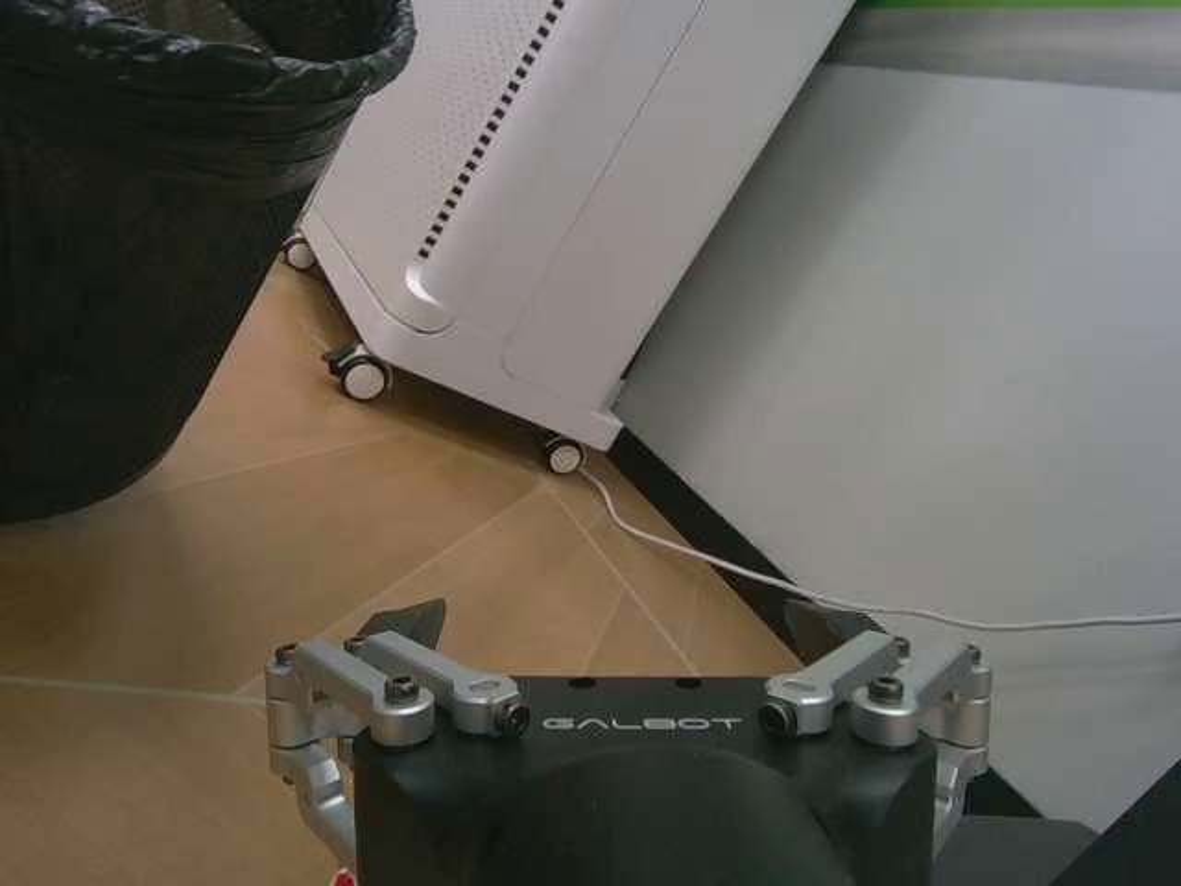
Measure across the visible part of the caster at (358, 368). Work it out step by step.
Actual size ≈ 6.0 cm
Opposite edges: (345, 347), (377, 397)
Size in pixels = √((377 - 345)² + (397 - 347)²) = 59 px
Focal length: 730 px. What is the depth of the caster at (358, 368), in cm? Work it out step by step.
Distance = focal length · actual size / size in pixels = 730 · 6.0 / 59 = 74.2 cm
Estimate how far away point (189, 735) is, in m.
0.30
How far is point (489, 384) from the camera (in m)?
0.80
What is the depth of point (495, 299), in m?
0.76
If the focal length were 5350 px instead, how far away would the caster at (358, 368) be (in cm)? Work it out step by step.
Distance = focal length · actual size / size in pixels = 5350 · 6.0 / 59 = 544.1 cm
